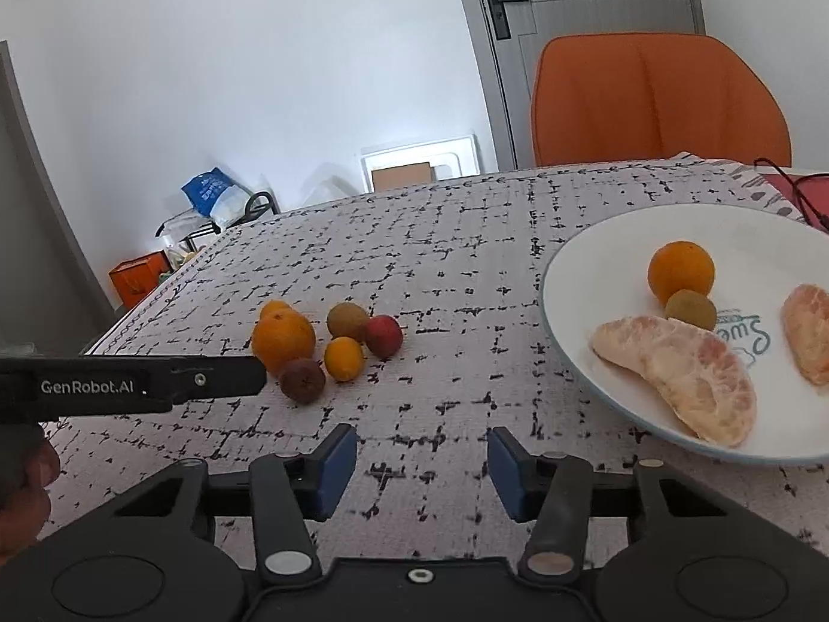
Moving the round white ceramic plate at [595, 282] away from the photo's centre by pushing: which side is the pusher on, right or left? Left.
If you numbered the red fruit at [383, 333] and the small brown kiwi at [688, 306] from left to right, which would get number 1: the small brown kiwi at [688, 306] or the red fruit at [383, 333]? The red fruit.
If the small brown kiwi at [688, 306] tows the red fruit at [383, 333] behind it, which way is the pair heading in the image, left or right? Right.
